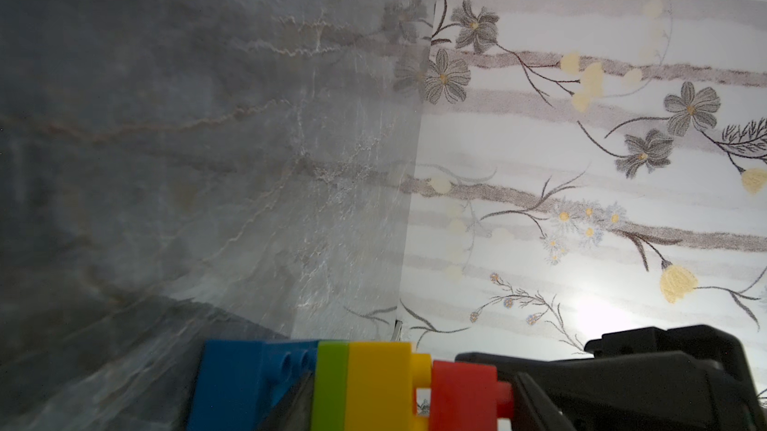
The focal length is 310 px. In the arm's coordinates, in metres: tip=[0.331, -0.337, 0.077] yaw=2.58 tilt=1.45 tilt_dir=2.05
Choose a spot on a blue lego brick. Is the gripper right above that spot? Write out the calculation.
Blue lego brick: at (250, 372)
Where the gripper would land: (409, 389)
Error right in the image ≈ -0.003 m
Error up in the image ≈ 0.005 m
Image right, in the arm's axes = (cos(yaw), sin(yaw)) = (cos(2.58), sin(2.58)) = (-0.846, 0.533)
Image up, in the arm's axes = (-sin(yaw), cos(yaw)) = (-0.533, -0.846)
Move = error right · image right + error up · image up = -0.003 · (-0.846, 0.533) + 0.005 · (-0.533, -0.846) = (0.000, -0.006) m
Goal = tip + move = (0.331, -0.337) + (0.000, -0.006) = (0.331, -0.343) m
Length of the move = √(0.000² + (-0.006)²) = 0.006 m
Lined up (within 0.02 m)? 0.006 < 0.02, so yes
